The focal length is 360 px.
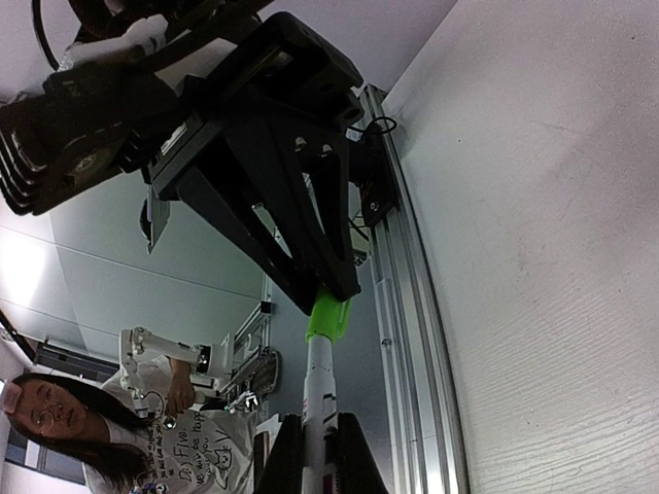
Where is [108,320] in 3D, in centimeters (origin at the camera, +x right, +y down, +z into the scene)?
(-151.5, 51.5, 218.0)

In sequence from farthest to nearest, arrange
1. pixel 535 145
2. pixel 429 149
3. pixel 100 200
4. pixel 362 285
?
pixel 100 200 > pixel 362 285 > pixel 429 149 > pixel 535 145

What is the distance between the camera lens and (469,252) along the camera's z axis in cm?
34.6

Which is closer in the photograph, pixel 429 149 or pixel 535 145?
pixel 535 145

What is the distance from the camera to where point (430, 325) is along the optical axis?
1.177ft

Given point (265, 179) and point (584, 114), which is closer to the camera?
point (265, 179)

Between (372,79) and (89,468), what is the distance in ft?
3.868

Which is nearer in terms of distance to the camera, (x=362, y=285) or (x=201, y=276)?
(x=362, y=285)

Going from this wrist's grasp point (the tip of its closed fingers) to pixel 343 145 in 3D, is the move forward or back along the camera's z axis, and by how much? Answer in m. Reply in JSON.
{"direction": "forward", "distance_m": 0.064}

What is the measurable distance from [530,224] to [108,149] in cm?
31.6

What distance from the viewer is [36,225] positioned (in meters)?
1.387

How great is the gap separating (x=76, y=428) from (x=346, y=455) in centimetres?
93.8

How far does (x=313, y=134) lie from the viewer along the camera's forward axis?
5.38 inches

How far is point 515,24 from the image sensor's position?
33.6 cm

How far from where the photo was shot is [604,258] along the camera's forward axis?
0.678ft

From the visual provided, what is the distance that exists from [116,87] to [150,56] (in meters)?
0.016

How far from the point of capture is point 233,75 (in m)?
0.116

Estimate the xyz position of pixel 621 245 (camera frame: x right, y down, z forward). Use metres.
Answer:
(0.219, -0.002, 0.195)

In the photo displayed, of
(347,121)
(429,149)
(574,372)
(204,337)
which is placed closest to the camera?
(347,121)

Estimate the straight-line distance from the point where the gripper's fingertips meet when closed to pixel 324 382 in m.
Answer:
0.015

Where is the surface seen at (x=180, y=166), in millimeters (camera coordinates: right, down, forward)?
(-56, -32, 130)

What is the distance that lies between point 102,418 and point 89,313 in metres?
1.725

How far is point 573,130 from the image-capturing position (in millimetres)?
252

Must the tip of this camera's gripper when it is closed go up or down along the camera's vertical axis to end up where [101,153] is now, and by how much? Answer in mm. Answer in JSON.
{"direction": "up", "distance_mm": 76}

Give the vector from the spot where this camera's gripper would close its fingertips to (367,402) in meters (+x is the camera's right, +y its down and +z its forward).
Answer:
(0.055, 0.143, 0.321)

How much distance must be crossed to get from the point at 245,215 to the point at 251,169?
2.1 centimetres

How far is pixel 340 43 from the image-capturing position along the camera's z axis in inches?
21.84
